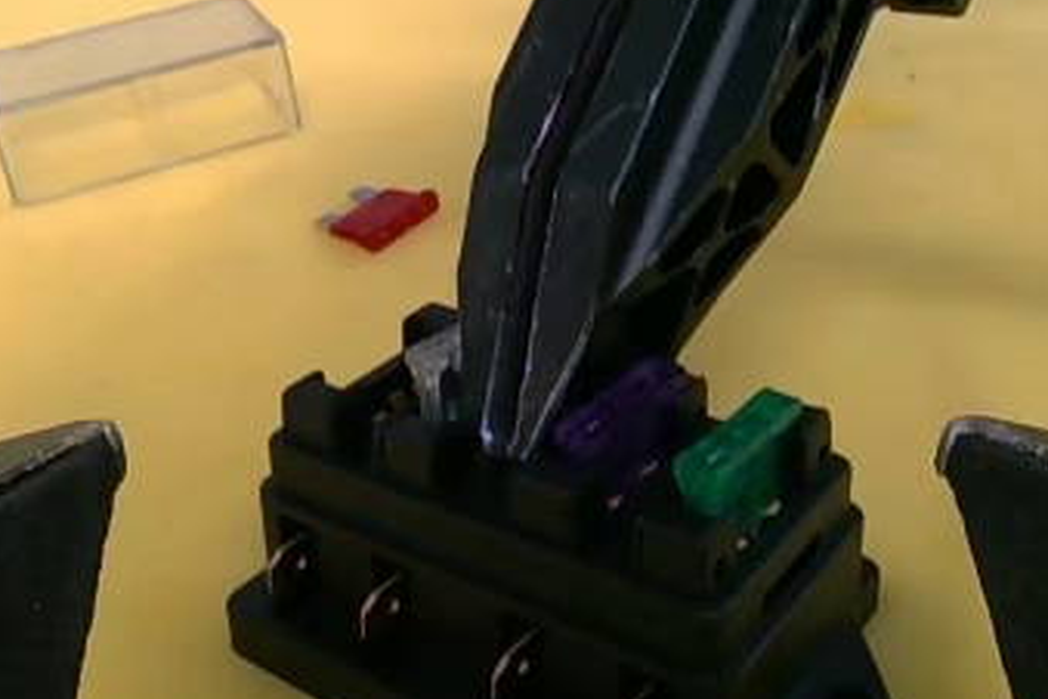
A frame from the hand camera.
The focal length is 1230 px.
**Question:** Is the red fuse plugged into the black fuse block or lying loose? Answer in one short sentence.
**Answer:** The red fuse is lying loose on the yellow surface.

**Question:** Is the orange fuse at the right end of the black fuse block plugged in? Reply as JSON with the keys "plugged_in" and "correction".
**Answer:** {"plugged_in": true, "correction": "The fuse at the right end of the block is green, not orange."}

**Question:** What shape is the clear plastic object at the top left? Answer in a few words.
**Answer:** A rectangular box shape

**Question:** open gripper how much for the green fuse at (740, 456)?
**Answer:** It's about 0.010 meters across.

